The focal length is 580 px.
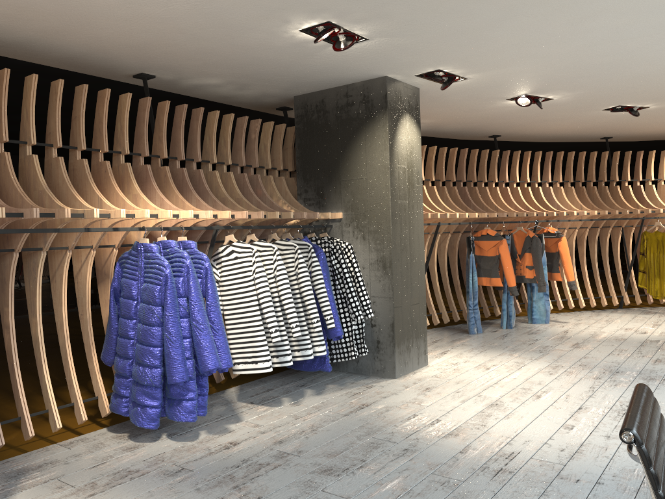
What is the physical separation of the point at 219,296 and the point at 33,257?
138 centimetres

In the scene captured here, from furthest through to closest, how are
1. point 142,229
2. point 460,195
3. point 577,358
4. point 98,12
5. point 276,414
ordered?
1. point 460,195
2. point 577,358
3. point 276,414
4. point 142,229
5. point 98,12

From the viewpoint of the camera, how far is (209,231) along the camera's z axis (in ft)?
16.6

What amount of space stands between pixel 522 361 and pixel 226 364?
10.6ft

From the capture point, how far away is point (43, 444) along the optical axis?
3907mm

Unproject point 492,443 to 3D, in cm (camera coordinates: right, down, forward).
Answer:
(101, 128, 363)

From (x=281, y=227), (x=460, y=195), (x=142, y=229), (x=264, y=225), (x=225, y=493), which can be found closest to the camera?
(x=225, y=493)

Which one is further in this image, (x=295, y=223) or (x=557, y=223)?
(x=557, y=223)

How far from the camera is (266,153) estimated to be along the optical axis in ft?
19.3

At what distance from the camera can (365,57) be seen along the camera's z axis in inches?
185

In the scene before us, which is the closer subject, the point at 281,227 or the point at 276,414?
the point at 276,414

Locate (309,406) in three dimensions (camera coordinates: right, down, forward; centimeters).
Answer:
(-18, 131, 453)

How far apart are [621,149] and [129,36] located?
10948 millimetres

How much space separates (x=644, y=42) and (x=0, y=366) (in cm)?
714

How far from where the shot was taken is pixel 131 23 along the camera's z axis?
379 cm

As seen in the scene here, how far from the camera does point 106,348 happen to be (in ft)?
13.6

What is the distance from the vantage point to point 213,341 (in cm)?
384

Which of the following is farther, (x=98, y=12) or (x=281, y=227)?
(x=281, y=227)

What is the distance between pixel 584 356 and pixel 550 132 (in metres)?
4.07

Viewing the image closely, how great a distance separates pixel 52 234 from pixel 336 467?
2.38 meters

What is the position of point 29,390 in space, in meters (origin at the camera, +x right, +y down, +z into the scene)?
(-2.83, 1.40, 5.37)

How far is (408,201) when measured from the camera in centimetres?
553

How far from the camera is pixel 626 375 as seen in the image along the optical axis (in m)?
5.15
